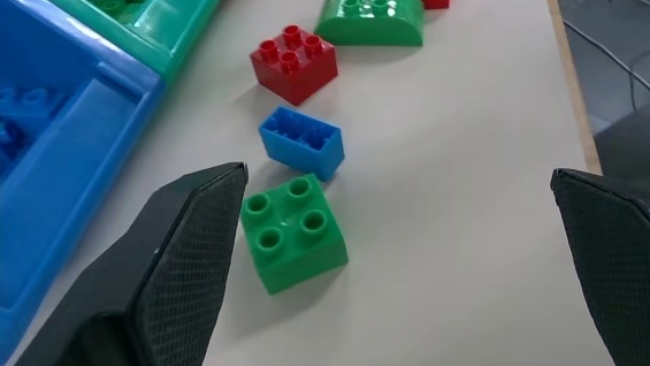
Operator: How long is it, the blue block at (303, 142) in m? Round it.
Robot: ~0.04 metres
Operator: At what distance from the camera does the blue block at (303, 142) appear in m? Round it.
Robot: ~0.19 metres
Operator: How far is the small green plastic brick at (292, 231) from where the picture was taken in m? Round it.
Robot: ~0.16 metres
